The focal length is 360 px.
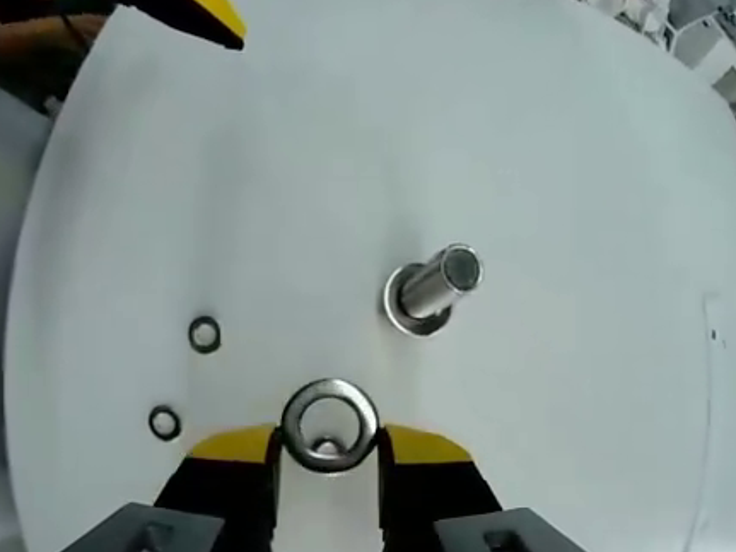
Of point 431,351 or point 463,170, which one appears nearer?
point 431,351

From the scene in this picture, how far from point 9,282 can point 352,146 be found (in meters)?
0.248

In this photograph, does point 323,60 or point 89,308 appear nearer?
point 89,308

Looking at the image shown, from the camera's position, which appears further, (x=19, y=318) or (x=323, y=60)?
(x=323, y=60)

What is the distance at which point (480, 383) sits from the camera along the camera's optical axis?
184 mm

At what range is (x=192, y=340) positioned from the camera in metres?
0.164

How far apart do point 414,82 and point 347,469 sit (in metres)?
0.240

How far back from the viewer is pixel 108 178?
17.7cm

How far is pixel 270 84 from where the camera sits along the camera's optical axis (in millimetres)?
213

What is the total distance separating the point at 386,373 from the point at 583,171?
0.708 feet

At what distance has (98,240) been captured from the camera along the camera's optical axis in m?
0.167

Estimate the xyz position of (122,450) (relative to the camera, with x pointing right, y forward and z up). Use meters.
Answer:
(-0.124, 0.141, -0.094)

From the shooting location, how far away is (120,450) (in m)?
0.141

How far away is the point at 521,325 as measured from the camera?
19.7 centimetres

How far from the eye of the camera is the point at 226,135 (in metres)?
0.197

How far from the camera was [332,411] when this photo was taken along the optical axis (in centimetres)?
16.7

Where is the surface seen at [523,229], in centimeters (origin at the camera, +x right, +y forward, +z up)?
(9.9, 21.4, 2.8)

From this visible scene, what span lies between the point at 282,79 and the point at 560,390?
0.268m

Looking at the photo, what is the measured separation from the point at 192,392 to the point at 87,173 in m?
0.157

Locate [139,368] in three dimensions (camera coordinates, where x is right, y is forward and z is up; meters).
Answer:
(-0.116, 0.155, -0.049)

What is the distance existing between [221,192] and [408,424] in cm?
16.1
